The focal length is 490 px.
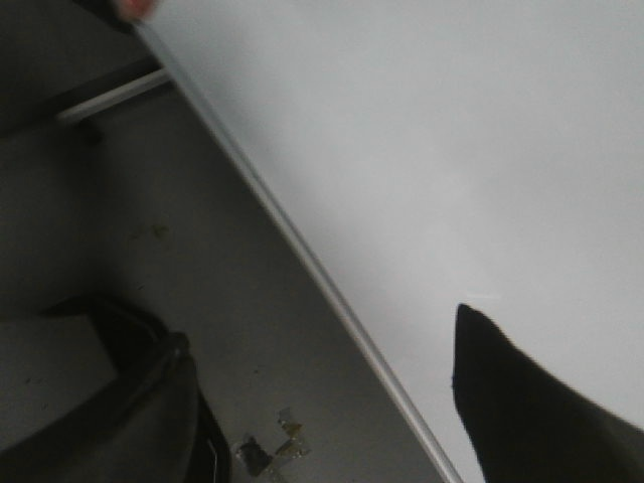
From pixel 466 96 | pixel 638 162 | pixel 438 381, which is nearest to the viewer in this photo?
pixel 638 162

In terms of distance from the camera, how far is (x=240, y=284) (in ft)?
3.721

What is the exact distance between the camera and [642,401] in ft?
0.944

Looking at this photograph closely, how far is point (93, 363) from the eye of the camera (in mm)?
813

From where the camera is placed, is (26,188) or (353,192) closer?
(353,192)

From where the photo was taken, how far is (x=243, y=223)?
1186 mm

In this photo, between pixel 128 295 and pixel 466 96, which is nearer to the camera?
pixel 466 96

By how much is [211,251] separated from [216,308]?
0.448 feet

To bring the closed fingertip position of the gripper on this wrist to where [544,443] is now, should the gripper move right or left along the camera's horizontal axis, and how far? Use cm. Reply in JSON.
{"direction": "right", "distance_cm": 3.1}

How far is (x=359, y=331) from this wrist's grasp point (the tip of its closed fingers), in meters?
0.325

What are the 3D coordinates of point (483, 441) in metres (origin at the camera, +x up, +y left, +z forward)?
(-0.042, -0.033, 0.100)

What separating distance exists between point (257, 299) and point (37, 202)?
0.555 meters

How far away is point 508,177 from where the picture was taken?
0.313m

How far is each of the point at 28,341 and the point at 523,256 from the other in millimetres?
650

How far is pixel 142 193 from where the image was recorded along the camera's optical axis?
119.3 cm

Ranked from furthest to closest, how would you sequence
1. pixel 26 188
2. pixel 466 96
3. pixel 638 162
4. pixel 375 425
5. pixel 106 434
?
pixel 26 188
pixel 375 425
pixel 466 96
pixel 638 162
pixel 106 434

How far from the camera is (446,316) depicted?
1.209 ft

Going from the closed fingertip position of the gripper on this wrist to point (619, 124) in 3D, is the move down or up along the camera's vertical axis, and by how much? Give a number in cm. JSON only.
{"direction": "up", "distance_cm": 8.9}

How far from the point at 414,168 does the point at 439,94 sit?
54 millimetres

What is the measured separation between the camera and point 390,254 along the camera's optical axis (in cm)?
38.8

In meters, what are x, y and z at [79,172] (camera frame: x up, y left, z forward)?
(0.137, 0.571, 1.194)

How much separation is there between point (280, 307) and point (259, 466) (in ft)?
1.063

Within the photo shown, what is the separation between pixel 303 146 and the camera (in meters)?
0.418

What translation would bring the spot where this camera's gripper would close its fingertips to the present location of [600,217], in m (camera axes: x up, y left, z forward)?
(0.039, -0.157, 0.168)

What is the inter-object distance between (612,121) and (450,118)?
9.4cm

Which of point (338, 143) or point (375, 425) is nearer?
point (338, 143)

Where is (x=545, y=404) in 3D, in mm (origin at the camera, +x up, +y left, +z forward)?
(-27, -35, 78)
